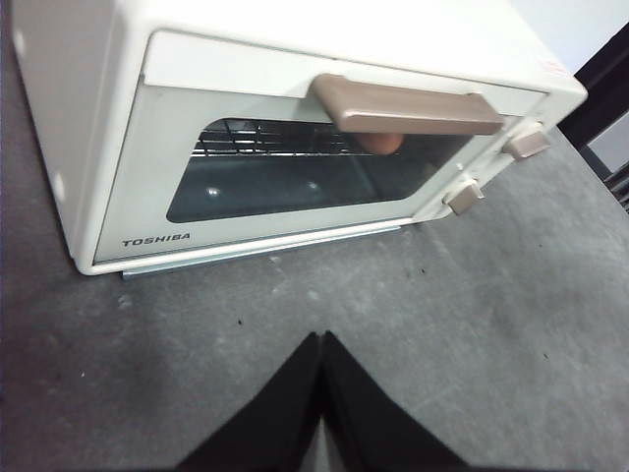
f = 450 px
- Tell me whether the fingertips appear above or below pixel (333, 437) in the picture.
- Above
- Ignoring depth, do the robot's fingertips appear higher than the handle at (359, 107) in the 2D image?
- No
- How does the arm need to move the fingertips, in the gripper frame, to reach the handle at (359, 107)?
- Right 1.5 cm; up 5.5 cm; forward 10.0 cm
